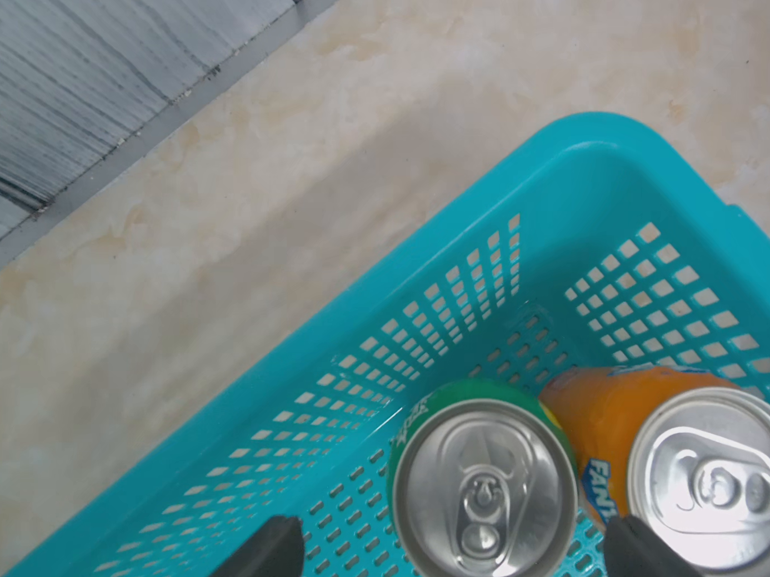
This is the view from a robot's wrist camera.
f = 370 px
Splitting the picture with one vertical line so the orange can seen at (721, 488) and the green can seen at (485, 499) land on different sides, which side gets the orange can seen at (721, 488): left or right?
(1) right (2) left
Answer:
1
If the image were flipped only top to bottom, which side of the orange can seen at (721, 488) would the green can seen at (485, 499) be on, right or left?
(1) left (2) right
Answer:
1
